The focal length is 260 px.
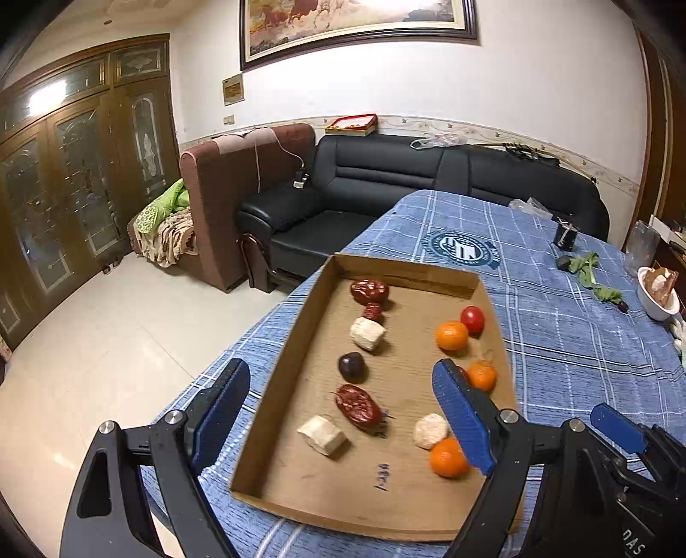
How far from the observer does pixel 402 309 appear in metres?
0.316

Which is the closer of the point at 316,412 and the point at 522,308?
the point at 316,412

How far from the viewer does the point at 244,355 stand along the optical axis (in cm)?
26.2

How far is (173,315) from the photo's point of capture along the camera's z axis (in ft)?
4.731

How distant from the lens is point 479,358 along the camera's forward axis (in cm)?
25.5

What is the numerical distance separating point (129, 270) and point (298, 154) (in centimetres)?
194.0

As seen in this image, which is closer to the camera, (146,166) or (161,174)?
(146,166)

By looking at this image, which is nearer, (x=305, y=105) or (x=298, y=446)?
(x=298, y=446)

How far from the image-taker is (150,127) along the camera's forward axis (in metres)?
2.016

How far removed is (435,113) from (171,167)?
3020mm

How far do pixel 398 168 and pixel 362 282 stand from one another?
1.248m

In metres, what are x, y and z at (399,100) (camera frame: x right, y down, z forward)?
(0.364, -1.181, 1.321)

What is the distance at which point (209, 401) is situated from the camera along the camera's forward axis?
0.077 meters

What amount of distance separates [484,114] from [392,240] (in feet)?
4.453

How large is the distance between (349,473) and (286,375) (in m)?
0.103

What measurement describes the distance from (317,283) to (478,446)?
0.253m

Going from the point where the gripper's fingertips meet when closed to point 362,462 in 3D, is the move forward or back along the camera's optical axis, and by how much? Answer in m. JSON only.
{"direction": "forward", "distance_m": 0.044}

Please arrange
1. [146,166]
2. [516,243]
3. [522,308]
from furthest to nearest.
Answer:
[146,166] → [516,243] → [522,308]

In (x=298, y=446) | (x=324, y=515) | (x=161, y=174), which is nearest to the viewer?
(x=324, y=515)

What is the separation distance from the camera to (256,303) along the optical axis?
1.511 m

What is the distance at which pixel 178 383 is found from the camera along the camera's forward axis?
3.474ft

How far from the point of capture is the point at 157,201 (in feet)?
5.675

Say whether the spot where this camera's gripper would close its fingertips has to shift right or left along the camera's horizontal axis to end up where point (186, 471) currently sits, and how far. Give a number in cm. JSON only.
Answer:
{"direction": "left", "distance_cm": 4.0}

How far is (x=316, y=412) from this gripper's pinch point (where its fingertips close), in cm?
11.0

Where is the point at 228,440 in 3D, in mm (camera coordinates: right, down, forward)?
(-97, 129, 184)

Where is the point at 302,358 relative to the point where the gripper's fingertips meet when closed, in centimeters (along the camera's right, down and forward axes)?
(-4.0, 3.5, 12.6)

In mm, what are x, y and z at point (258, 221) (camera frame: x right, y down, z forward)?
(-438, -354, 1313)
